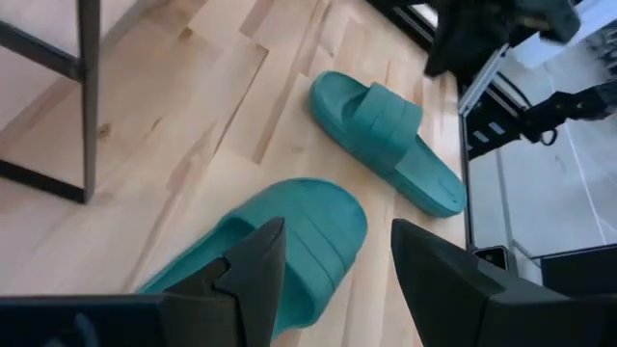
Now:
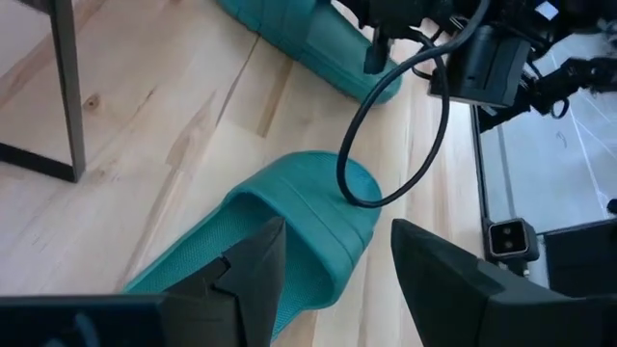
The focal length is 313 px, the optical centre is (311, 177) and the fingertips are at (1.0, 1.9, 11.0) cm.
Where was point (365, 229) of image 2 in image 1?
[347, 253]
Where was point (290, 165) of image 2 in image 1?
[281, 191]
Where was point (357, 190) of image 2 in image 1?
[343, 217]
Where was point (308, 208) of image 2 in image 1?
[295, 233]
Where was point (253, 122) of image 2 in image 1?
[249, 150]
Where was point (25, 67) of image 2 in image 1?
[49, 99]
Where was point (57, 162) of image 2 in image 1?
[70, 185]
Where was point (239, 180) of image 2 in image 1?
[233, 205]
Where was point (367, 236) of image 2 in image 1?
[349, 260]
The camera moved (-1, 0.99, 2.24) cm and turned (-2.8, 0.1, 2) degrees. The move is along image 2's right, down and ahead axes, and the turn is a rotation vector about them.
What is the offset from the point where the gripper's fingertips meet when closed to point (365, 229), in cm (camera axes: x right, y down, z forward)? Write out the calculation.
In image 1: (347, 253)
Lens distortion: small
Corrected for the turn = (347, 253) rotated by (2.8, -0.1, -2) degrees = (348, 236)
Disparity in x = 348 - 365 = -17 px
Pixels from centre = 348 - 311 = 37 px
Depth = (focal length × move right - pixels from centre × move ahead) / disparity = (313 × (-1) - 37 × 2.24) / (-17) = (-313 - 82.88) / (-17) = -395.88 / (-17) = 23.3 cm
Right of the camera = (x - centre x) × depth / focal length = (365 - 311) × 23.3 / 313 = 4.0 cm
Down from the camera = (y - centre y) × depth / focal length = (229 - 177) × 23.3 / 313 = 3.9 cm
Offset = (right, down, depth) - fingertips = (4.0, 3.9, 23.3) - (1.0, 1.9, 11.0) = (3.0, 2.0, 12.3) cm
Is that point where the fingertips would close? no
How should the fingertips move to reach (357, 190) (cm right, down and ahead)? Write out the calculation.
In image 1: (343, 217)
Lens distortion: small
Corrected for the turn = (343, 217) rotated by (2.8, -0.1, -2) degrees = (343, 200)
Disparity in x = 343 - 357 = -14 px
Pixels from centre = 343 - 311 = 32 px
Depth = (focal length × move right - pixels from centre × move ahead) / disparity = (313 × (-1) - 32 × 2.24) / (-14) = (-313 - 71.68) / (-14) = -384.68 / (-14) = 27.5 cm
Right of the camera = (x - centre x) × depth / focal length = (357 - 311) × 27.5 / 313 = 4.0 cm
Down from the camera = (y - centre y) × depth / focal length = (190 - 177) × 27.5 / 313 = 1.1 cm
Offset = (right, down, depth) - fingertips = (4.0, 1.1, 27.5) - (1.0, 1.9, 11.0) = (3.0, -0.8, 16.5) cm
Is that point where the fingertips would close? no
